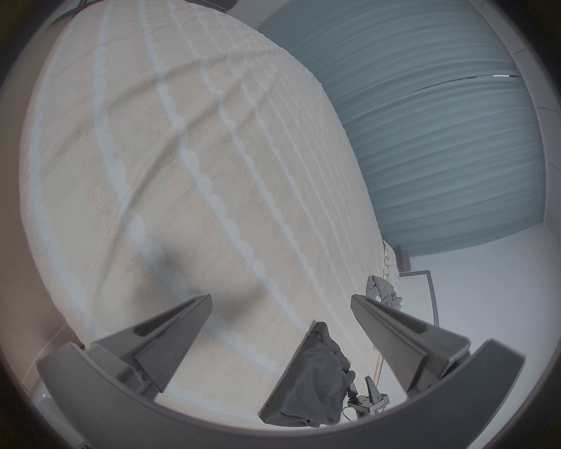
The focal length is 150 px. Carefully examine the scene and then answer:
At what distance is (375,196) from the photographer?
1.416 metres

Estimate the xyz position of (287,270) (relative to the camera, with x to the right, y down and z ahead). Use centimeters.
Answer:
(1.1, 6.5, 21.1)

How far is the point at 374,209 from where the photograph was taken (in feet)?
4.857

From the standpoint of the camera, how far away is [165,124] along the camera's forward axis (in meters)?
0.114

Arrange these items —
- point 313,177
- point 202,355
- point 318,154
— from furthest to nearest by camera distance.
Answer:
1. point 318,154
2. point 313,177
3. point 202,355

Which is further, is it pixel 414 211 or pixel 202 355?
pixel 414 211

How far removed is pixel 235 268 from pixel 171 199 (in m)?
0.092

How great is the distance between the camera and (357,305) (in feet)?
0.263

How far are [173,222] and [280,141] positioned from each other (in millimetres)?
229

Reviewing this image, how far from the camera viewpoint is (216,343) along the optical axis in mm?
116

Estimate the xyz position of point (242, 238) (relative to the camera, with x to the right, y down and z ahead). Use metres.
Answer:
(-0.041, 0.015, 0.167)

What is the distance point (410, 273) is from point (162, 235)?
1.935 m

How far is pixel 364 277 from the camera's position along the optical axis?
545mm

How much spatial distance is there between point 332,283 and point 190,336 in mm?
306

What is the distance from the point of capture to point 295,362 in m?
0.178

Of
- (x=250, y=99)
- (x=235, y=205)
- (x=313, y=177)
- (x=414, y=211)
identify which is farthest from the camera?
(x=414, y=211)

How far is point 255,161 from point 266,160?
0.075 feet

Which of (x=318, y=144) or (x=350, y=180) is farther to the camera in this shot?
(x=350, y=180)

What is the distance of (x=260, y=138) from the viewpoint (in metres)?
0.221

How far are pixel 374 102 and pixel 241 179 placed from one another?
63.24 inches

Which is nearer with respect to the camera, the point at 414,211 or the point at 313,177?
the point at 313,177

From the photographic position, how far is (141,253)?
9.0cm

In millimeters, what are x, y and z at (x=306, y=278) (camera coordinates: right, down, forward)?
(45, 90, 244)
